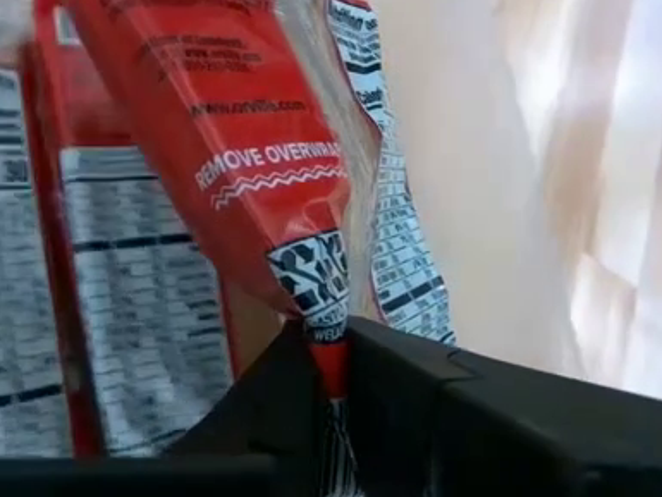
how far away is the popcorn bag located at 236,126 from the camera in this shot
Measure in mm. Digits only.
97

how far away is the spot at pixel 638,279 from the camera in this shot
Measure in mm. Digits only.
320

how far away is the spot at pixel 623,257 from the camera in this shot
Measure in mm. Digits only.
318

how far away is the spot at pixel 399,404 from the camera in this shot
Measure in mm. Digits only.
68

